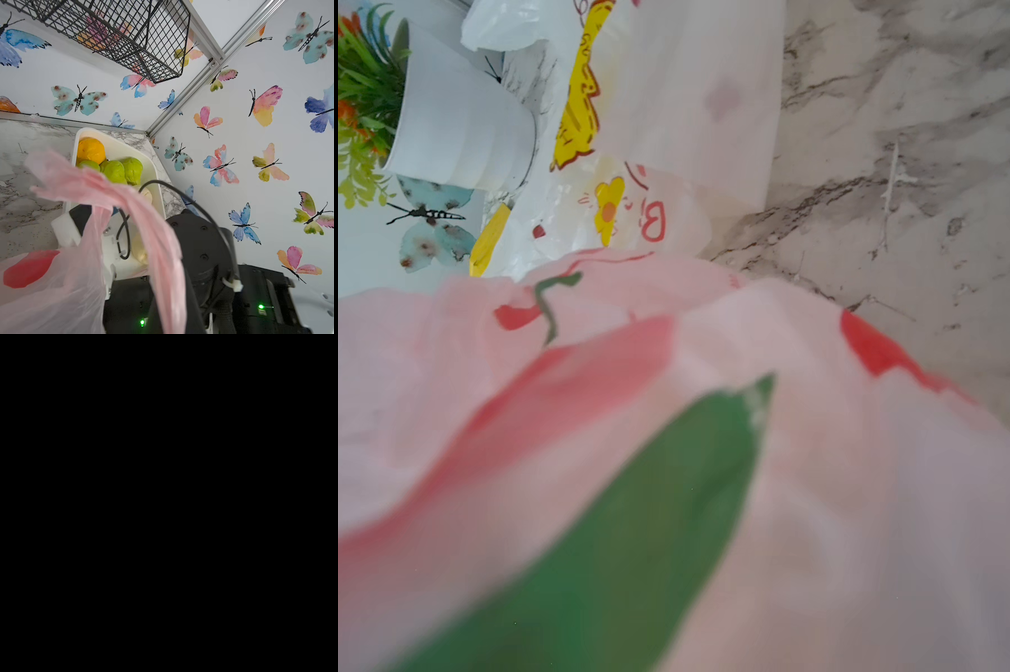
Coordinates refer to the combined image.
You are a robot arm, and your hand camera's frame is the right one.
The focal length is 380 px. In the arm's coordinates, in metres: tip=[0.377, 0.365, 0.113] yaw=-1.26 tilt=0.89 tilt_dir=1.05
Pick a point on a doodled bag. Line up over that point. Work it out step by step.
Doodled bag: pixel (686, 105)
Spot straight below the gripper: (847, 481)
Error right in the picture ~ -0.035 m
Error up in the picture ~ 0.150 m
Picture right, in the arm's axes = (cos(yaw), sin(yaw)) = (cos(-1.26), sin(-1.26)) = (0.306, -0.952)
Picture up, in the arm's axes = (-sin(yaw), cos(yaw)) = (0.952, 0.306)
Move = error right * picture right + error up * picture up = -0.035 * (0.306, -0.952) + 0.150 * (0.952, 0.306) = (0.132, 0.079) m
New position = tip + move = (0.377, 0.365) + (0.132, 0.079) = (0.509, 0.444) m
Length of the move = sqrt(0.132**2 + 0.079**2) = 0.154 m
Already lined up (within 0.02 m)? 0.154 >= 0.02, so no
